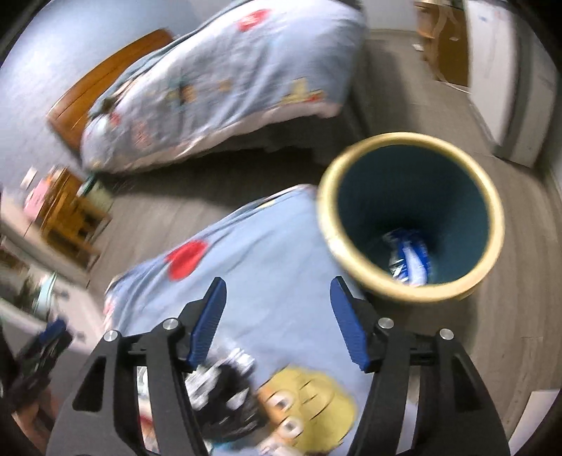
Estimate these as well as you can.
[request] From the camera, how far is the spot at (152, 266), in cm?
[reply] 35.5 centimetres or so.
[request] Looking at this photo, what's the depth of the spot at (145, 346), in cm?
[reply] 6.1 centimetres, roughly.
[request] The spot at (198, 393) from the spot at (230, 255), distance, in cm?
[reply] They're about 20.0 centimetres apart.
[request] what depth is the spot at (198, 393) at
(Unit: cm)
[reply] Around 15.7 centimetres.
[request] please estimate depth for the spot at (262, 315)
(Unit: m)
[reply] 0.255 metres from the camera.
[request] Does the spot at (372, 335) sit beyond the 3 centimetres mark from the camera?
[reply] yes
